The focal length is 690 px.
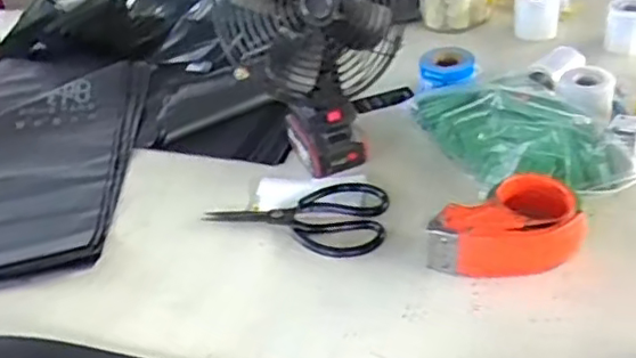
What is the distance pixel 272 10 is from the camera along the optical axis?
0.730 metres

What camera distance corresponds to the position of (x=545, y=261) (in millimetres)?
703

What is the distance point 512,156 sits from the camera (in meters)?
0.865

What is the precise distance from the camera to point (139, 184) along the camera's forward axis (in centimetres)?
92.0

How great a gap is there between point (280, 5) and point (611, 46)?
2.770ft

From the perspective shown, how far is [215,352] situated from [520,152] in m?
0.451

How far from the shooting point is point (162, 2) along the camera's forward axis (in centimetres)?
156.1

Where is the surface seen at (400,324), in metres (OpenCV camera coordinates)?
(0.083, 0.146, 0.685)

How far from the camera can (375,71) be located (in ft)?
2.736

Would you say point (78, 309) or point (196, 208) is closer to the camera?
point (78, 309)

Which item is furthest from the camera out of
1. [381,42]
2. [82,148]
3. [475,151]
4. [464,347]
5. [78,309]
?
[82,148]

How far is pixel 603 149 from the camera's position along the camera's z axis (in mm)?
836

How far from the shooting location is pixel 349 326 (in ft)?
2.243

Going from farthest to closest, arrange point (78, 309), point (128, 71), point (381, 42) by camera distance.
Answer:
point (128, 71)
point (381, 42)
point (78, 309)

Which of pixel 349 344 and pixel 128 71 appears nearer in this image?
pixel 349 344

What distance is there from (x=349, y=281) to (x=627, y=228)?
0.319 meters

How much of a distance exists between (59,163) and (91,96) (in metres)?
0.159

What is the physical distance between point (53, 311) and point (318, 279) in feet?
0.911

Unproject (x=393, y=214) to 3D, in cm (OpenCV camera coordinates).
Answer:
(9.2, 4.3, 82.6)

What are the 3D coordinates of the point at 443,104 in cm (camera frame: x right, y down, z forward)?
(17.8, -10.5, 96.7)

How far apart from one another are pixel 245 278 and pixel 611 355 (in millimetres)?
375

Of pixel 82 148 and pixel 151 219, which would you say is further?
pixel 82 148

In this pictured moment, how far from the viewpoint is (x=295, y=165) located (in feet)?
3.036
